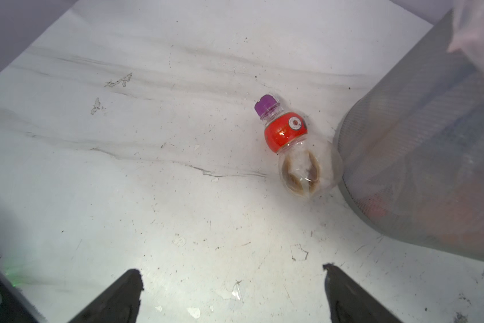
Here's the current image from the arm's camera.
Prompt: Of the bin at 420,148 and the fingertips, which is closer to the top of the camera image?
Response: the bin at 420,148

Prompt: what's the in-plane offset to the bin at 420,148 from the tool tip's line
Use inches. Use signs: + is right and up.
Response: 5.9, 1.2

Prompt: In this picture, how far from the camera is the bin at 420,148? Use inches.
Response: 5.9

